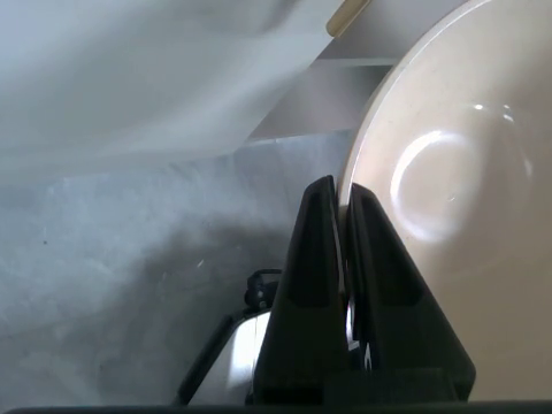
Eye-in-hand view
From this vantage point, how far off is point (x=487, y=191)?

Estimated at 16.6 centimetres.

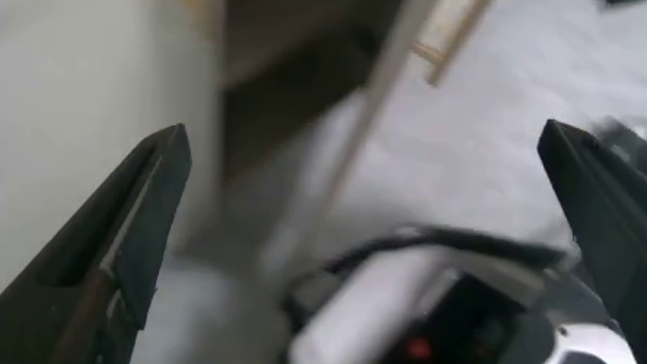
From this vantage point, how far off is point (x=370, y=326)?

Estimated at 60.6 centimetres.

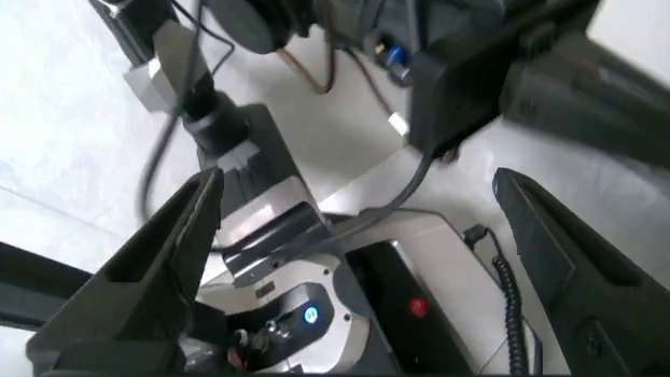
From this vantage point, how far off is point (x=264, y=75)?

Estimated at 70.9 centimetres.

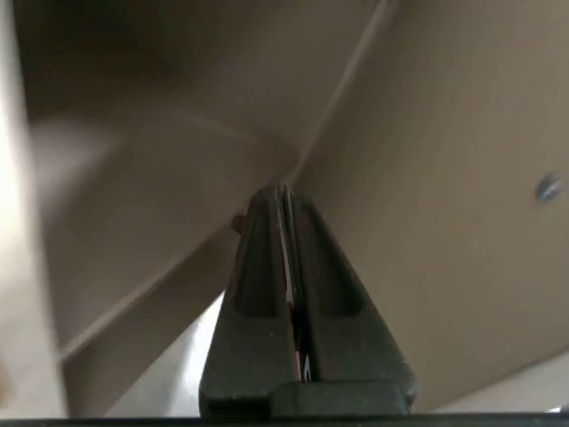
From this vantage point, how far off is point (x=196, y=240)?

Estimated at 37.4 centimetres.

